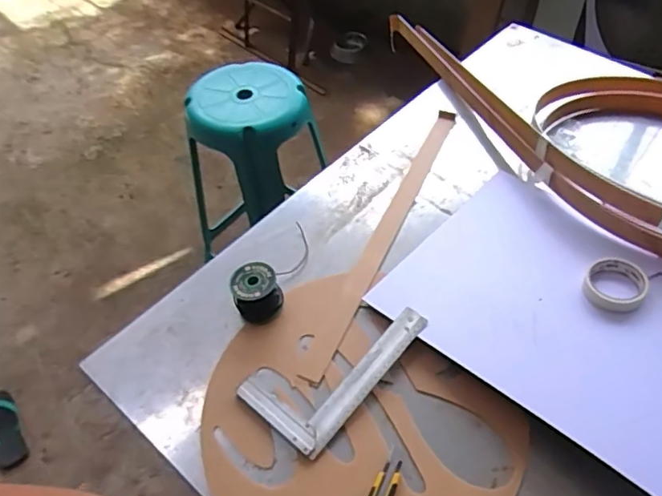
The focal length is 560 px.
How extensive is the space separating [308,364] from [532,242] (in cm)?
41.3

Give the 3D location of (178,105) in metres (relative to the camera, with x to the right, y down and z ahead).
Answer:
(-0.577, -0.546, 2.195)

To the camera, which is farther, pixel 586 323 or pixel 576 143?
pixel 576 143

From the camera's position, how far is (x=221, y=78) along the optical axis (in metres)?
1.360

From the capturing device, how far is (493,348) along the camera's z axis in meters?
0.859

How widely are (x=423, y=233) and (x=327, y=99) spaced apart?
1.562m

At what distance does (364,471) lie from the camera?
0.718m

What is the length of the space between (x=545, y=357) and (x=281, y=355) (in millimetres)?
402

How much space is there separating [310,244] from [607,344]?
503 millimetres

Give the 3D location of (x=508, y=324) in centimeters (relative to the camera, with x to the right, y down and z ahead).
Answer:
(27.7, 11.9, 85.2)

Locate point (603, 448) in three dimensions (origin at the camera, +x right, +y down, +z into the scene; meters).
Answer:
(0.394, 0.290, 0.779)

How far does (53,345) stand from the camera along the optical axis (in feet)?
5.623

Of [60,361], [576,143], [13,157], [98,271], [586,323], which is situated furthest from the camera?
[13,157]

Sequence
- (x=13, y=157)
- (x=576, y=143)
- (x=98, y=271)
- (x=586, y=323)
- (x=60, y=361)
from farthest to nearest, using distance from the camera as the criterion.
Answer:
(x=13, y=157) > (x=98, y=271) > (x=60, y=361) > (x=576, y=143) > (x=586, y=323)

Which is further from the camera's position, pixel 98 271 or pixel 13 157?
pixel 13 157

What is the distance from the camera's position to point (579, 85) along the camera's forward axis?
3.713 ft

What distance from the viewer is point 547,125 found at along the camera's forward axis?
3.635 feet

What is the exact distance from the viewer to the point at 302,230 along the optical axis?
0.992m

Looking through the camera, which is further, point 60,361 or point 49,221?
point 49,221

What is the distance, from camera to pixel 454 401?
0.788 m

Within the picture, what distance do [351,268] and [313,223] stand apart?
0.396 feet

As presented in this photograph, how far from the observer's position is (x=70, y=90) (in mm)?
2447

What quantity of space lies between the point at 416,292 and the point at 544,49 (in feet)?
2.454
